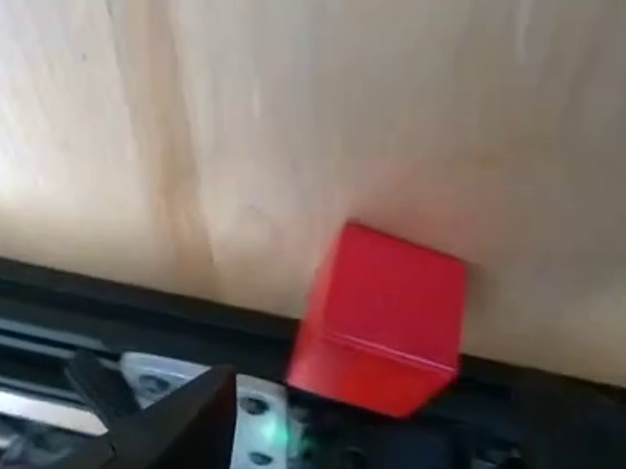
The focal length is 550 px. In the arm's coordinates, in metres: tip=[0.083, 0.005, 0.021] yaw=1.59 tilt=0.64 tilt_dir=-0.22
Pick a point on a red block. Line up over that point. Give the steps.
Red block: at (380, 328)
Spot straight below the gripper: (378, 369)
Gap right in the image: about -0.001 m
Gap up in the image: about 0.008 m
Image right, in the arm's axes = (cos(yaw), sin(yaw)) = (cos(1.59), sin(1.59)) = (-0.019, 1.000)
Image up, in the arm's axes = (-sin(yaw), cos(yaw)) = (-1.000, -0.019)
Move = gap right * image right + gap up * image up = -0.001 * (-0.019, 1.000) + 0.008 * (-1.000, -0.019) = (-0.008, -0.001) m
New position = tip + move = (0.083, 0.005) + (-0.008, -0.001) = (0.075, 0.004) m
Distance to move = sqrt((-0.008)^2 + (-0.001)^2) = 0.008 m
Lined up before the move (within 0.02 m)? 0.008 < 0.02, so yes
